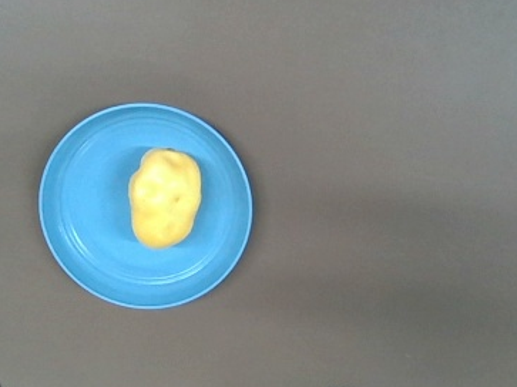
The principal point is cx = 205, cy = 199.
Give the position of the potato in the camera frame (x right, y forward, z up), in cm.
(-3.6, 47.5, 0.1)

